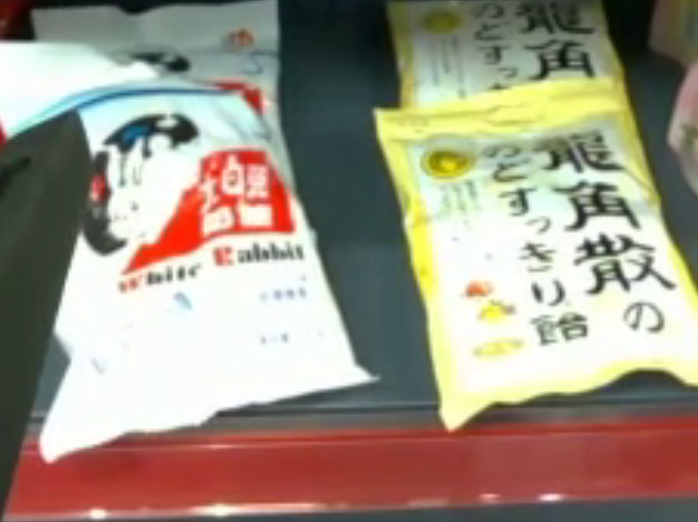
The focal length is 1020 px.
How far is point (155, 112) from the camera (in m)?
0.442
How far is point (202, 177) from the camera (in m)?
0.431
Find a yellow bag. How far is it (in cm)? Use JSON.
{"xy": [560, 301], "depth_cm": 43.1}
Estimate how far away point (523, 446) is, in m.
0.410
